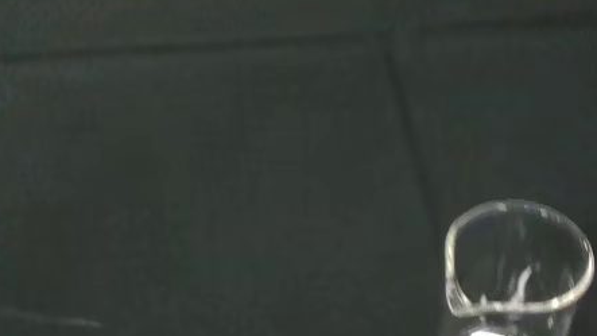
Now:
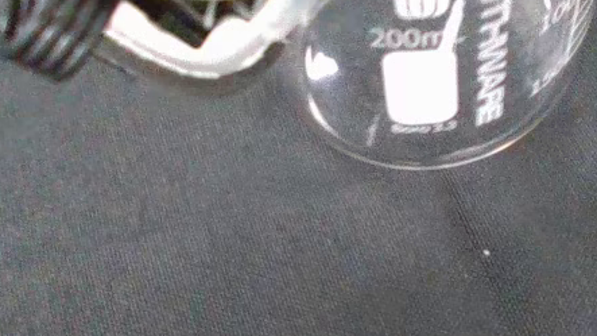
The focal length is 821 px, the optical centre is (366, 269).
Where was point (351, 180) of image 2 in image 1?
out of view
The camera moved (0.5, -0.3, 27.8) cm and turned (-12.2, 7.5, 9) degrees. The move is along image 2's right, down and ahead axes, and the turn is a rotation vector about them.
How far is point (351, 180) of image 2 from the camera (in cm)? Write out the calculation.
Same point in image 1: out of view, so can't triangulate
Depth by eye ≈ 17.1 cm
